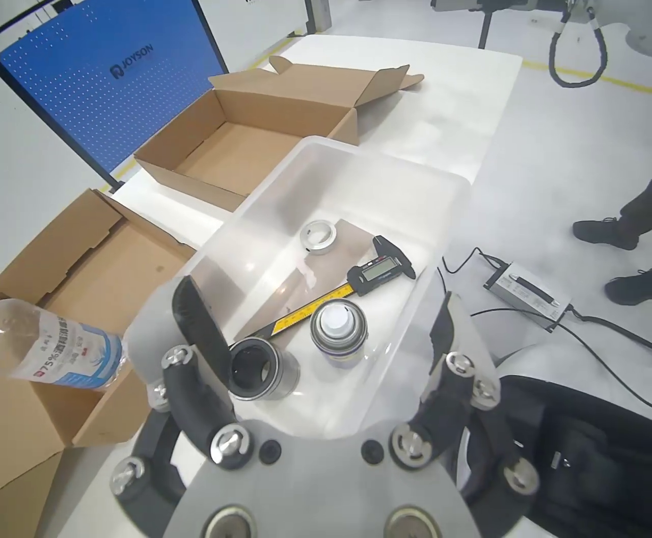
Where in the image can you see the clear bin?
[386,162]

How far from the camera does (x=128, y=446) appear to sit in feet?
0.826

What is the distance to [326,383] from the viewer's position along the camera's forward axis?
0.832 ft

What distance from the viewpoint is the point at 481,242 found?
3.634 ft

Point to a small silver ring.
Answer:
(319, 238)

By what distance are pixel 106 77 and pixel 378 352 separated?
257.9 centimetres

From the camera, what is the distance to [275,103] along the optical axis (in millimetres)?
423

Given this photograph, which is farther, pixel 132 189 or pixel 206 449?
pixel 132 189

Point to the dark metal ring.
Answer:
(262, 367)

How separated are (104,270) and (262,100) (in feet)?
1.305

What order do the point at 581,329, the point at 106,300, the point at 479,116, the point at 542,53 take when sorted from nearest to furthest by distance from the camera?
the point at 106,300 < the point at 479,116 < the point at 581,329 < the point at 542,53

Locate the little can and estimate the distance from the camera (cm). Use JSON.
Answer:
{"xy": [337, 332], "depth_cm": 17.0}

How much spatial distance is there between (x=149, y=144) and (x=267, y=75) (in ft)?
1.114

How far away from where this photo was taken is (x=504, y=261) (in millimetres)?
1040

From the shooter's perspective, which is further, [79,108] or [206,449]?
[79,108]

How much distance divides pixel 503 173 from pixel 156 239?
1620 mm

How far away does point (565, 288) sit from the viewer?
0.935 m

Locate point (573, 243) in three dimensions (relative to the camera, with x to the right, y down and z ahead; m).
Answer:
(1.125, -0.164, 1.017)

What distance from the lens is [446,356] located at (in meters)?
0.085

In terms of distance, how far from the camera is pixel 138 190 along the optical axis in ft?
1.516

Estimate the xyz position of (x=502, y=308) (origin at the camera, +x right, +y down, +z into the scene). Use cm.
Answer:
(72.3, 11.2, 95.2)
